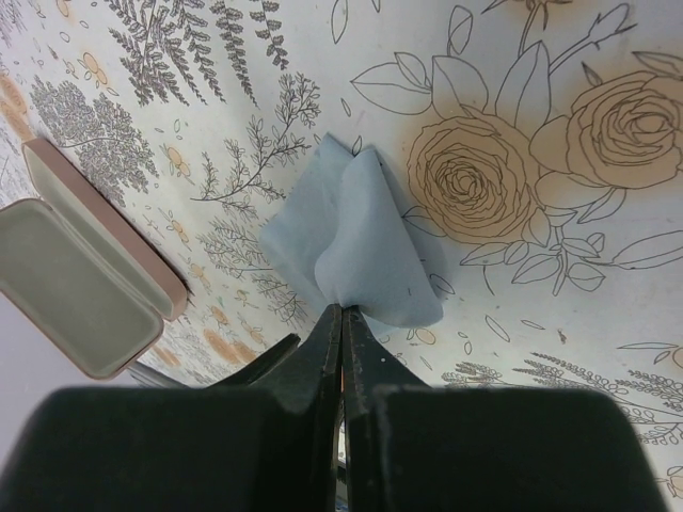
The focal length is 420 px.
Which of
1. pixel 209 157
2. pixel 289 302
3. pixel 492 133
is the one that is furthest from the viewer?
pixel 289 302

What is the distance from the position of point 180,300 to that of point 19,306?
12.8 cm

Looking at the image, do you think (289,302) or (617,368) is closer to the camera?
(617,368)

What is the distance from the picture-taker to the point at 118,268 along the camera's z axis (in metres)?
0.34

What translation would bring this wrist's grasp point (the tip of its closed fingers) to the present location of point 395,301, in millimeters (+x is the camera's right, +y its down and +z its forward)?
(20, -4, 6)

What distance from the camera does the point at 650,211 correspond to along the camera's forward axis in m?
0.10

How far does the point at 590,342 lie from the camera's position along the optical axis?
0.13 m

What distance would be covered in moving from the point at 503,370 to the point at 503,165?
0.09 m

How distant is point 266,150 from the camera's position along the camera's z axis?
165mm

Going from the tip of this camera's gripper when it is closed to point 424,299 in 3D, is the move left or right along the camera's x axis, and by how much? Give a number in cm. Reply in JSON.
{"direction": "right", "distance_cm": 3.1}

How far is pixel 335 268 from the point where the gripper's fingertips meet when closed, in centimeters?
1.8

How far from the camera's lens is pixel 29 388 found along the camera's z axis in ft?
2.32

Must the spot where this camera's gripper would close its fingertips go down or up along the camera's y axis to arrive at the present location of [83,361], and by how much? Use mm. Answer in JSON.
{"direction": "down", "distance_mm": 58}

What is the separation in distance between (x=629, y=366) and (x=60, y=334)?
0.36m

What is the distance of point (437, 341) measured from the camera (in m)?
0.17

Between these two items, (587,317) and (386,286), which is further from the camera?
(386,286)

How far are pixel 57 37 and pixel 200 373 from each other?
34.8 centimetres

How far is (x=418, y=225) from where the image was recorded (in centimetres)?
14.1

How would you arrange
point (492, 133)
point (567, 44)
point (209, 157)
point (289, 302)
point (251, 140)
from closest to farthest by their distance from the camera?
1. point (567, 44)
2. point (492, 133)
3. point (251, 140)
4. point (209, 157)
5. point (289, 302)

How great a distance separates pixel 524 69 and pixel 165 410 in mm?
99

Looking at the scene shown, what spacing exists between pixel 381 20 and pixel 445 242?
6.8cm

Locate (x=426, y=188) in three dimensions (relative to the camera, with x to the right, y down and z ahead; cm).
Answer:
(2.5, -2.2, 13.0)

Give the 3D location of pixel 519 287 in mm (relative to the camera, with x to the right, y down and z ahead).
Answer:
(55, 8, 131)

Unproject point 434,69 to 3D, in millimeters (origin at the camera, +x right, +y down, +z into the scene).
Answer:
(23, -49, 106)

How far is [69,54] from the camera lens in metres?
0.21

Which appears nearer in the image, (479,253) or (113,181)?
(479,253)

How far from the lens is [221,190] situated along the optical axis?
20.2 centimetres
